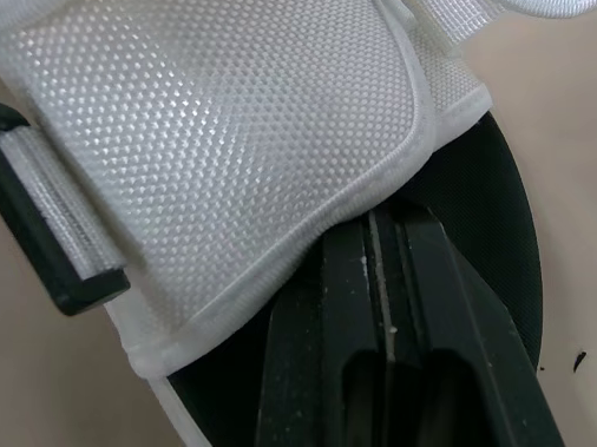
Question: how long is the white webbing strap at [73, 222]
Answer: Based on the photo, the length of the white webbing strap at [73, 222] is estimated at 0.023 m.

Question: depth of the white webbing strap at [73, 222]
Answer: The white webbing strap at [73, 222] lies at roughly 0.063 m from the camera.

